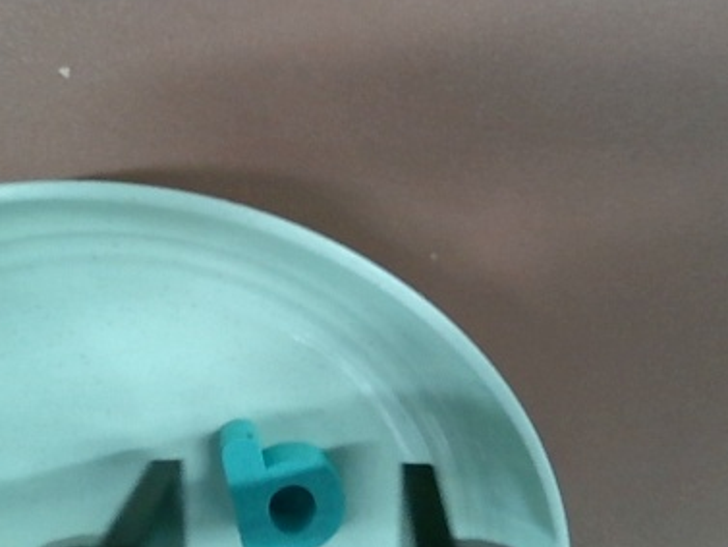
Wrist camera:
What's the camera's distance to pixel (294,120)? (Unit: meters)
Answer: About 0.150 meters from the camera.
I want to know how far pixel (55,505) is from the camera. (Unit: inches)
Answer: 6.5 inches.
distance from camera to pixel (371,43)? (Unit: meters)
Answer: 0.148 meters.
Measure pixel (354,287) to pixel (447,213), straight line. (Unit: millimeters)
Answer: 32 millimeters or so.
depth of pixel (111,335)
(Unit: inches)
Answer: About 6.1 inches from the camera.
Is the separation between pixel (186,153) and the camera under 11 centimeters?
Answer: no
